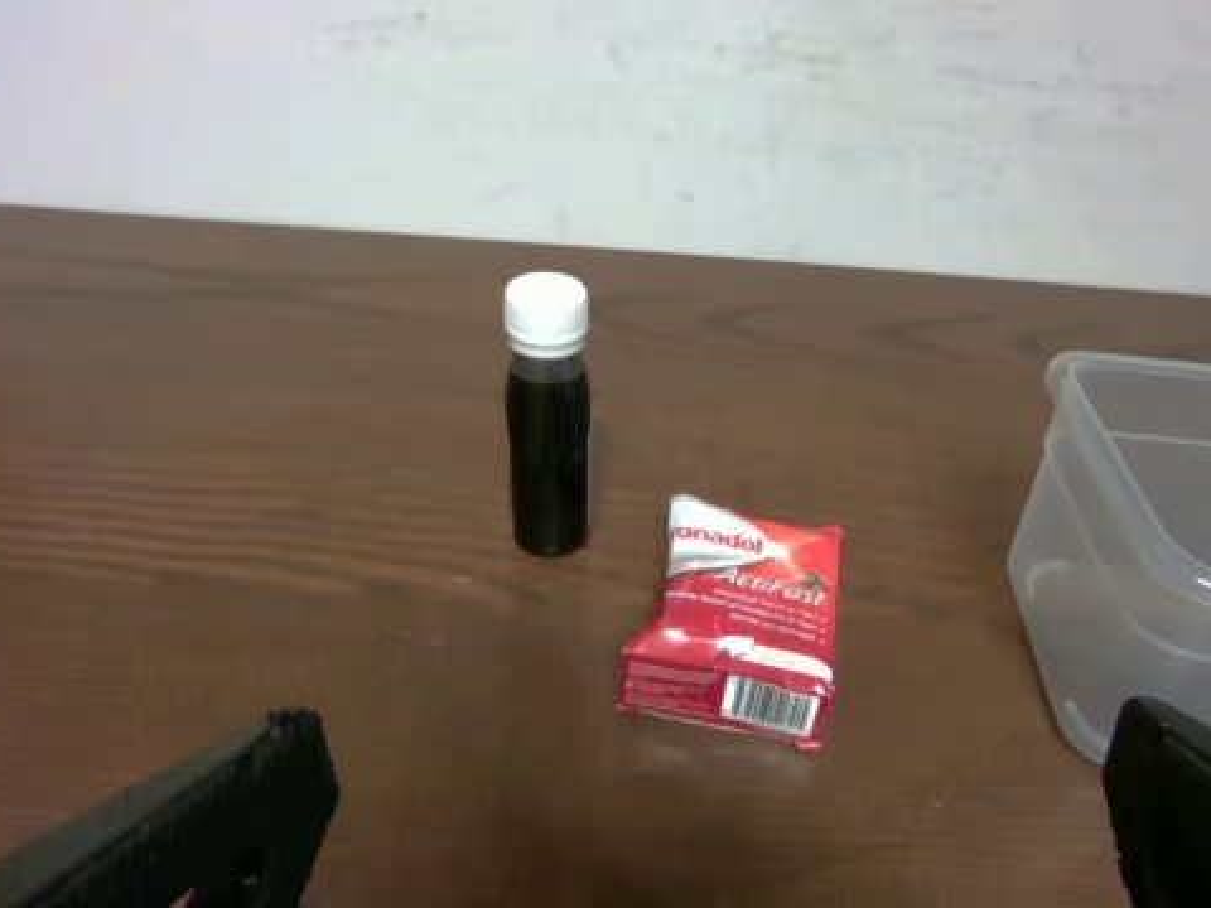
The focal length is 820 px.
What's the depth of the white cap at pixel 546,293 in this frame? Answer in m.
It's roughly 0.291 m from the lens.

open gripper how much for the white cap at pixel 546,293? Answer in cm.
Best guess: 2.8 cm.

